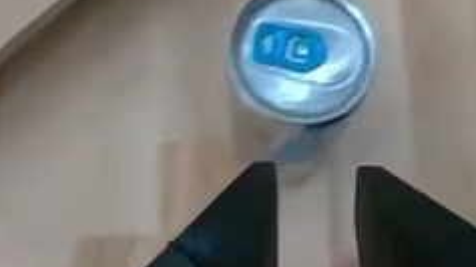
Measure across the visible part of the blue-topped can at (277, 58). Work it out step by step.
Actual size ~ 4.9 cm
Opposite edges: (235, 26), (350, 113)
Size in the image = sqrt((350 - 235)**2 + (113 - 26)**2) = 144 px
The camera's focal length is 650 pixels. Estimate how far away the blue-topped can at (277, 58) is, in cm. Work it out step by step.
Depth = focal length * actual size / size in the image = 650 * 4.9 / 144 = 22.1 cm
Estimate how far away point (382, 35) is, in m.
0.366
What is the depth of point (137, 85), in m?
0.356
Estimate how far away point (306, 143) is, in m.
0.238
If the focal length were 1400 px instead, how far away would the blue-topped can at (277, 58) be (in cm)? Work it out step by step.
Depth = focal length * actual size / size in the image = 1400 * 4.9 / 144 = 47.6 cm
